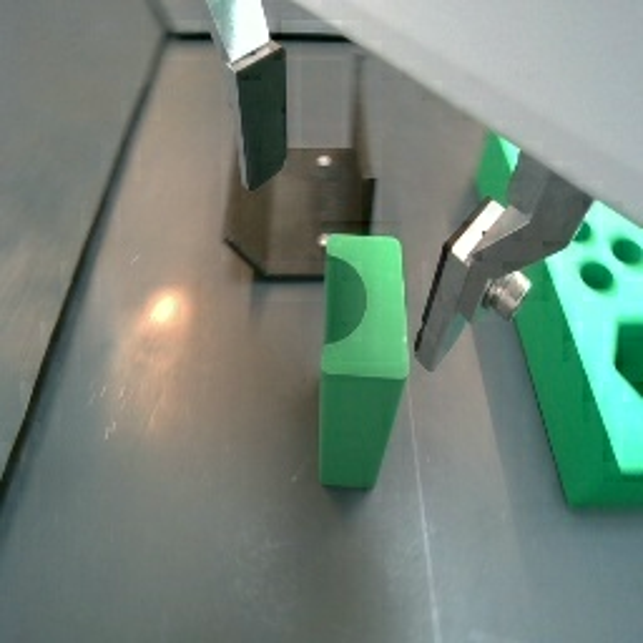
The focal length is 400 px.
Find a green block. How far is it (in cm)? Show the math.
Pixel: (365, 357)
Endpoints: (322, 359), (407, 363)
Apparent size = sqrt((407 - 322)^2 + (363 - 359)^2) = 85 px
Physical size ≈ 3.4 cm
Depth = focal length * physical size / apparent size = 400 * 3.4 / 85 = 16.0 cm
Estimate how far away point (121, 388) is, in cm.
26.6
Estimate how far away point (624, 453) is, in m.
0.194
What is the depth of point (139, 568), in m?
0.216
